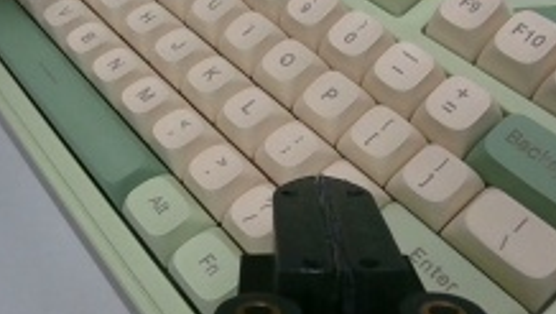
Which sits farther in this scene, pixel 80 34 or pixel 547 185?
pixel 80 34

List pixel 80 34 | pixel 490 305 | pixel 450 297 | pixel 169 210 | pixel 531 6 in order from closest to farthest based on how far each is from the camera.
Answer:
pixel 450 297, pixel 490 305, pixel 169 210, pixel 531 6, pixel 80 34

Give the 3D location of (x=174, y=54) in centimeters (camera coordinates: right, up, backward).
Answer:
(-3.3, 3.3, -18.0)

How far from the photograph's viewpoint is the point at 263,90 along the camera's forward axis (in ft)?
0.573

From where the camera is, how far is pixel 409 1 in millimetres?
177

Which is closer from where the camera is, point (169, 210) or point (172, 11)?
point (169, 210)

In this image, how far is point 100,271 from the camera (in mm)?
169

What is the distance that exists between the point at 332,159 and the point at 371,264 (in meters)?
0.078

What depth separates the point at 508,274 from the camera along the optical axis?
12.5cm

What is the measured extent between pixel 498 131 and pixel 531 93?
2.2 centimetres

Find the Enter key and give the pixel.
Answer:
[429,264]

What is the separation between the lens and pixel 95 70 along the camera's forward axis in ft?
0.598

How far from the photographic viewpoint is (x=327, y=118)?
0.515 ft

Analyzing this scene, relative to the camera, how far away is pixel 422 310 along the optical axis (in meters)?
0.065

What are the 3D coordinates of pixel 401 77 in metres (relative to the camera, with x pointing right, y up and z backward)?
(0.034, 0.022, -0.156)

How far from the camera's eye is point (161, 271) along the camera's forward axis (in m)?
0.140

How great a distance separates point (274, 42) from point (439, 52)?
0.051 meters
